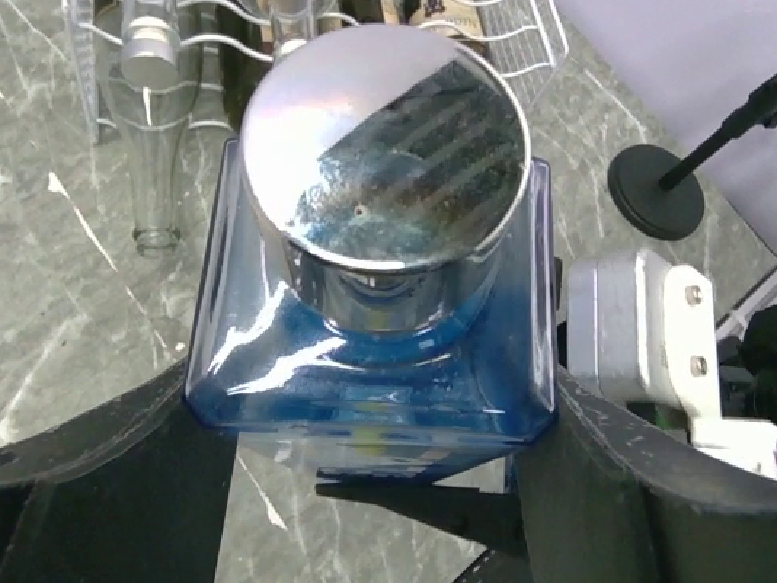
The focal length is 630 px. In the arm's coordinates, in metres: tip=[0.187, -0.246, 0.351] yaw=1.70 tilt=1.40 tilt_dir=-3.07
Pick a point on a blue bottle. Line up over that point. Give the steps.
Blue bottle: at (371, 354)
Going straight down, the gripper lands at: (234, 520)
Offset right in the picture ≈ -0.016 m (as if seen from straight overhead; perspective puts the point's pixel right of the landing spot)
Offset up in the picture ≈ -0.020 m (as if seen from straight overhead; perspective puts the point's pixel above the landing spot)
Picture right, in the arm's axes = (cos(yaw), sin(yaw)) = (cos(1.70), sin(1.70)) = (-0.129, 0.992)
Picture up, in the arm's axes = (-sin(yaw), cos(yaw)) = (-0.992, -0.129)
Move = offset right * picture right + offset up * picture up = -0.016 * (-0.129, 0.992) + (-0.020) * (-0.992, -0.129) = (0.022, -0.013) m
Target = tip + move = (0.187, -0.246) + (0.022, -0.013) = (0.209, -0.259) m
Distance to move = sqrt(0.022^2 + (-0.013)^2) = 0.026 m
Lined up already (within 0.02 m)? 0.026 >= 0.02, so no
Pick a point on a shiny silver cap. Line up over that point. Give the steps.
Shiny silver cap: at (383, 133)
Going straight down, the gripper lands at: (234, 520)
Offset right in the picture ≈ -0.024 m (as if seen from straight overhead; perspective puts the point's pixel right of the landing spot)
Offset up in the picture ≈ -0.005 m (as if seen from straight overhead; perspective puts the point's pixel above the landing spot)
Picture right, in the arm's axes = (cos(yaw), sin(yaw)) = (cos(1.70), sin(1.70)) = (-0.129, 0.992)
Picture up, in the arm's axes = (-sin(yaw), cos(yaw)) = (-0.992, -0.129)
Move = offset right * picture right + offset up * picture up = -0.024 * (-0.129, 0.992) + (-0.005) * (-0.992, -0.129) = (0.008, -0.023) m
Target = tip + move = (0.187, -0.246) + (0.008, -0.023) = (0.195, -0.269) m
Distance to move = sqrt(0.008^2 + (-0.023)^2) = 0.024 m
Lined up already (within 0.02 m)? 0.024 >= 0.02, so no
